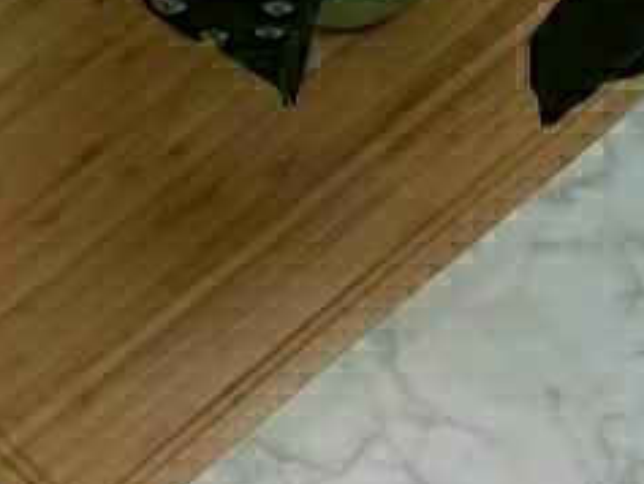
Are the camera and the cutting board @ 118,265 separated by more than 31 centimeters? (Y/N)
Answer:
Y
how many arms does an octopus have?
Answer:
eight
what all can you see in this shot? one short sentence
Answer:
A wooden board on a white marbled surface, dark gripper parts at the top, and part of a greenish round thing between them.
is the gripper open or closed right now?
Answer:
open
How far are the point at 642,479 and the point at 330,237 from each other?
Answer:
20.2 centimeters or so.
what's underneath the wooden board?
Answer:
a white marbled surface
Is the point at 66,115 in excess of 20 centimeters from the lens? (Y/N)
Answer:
Y
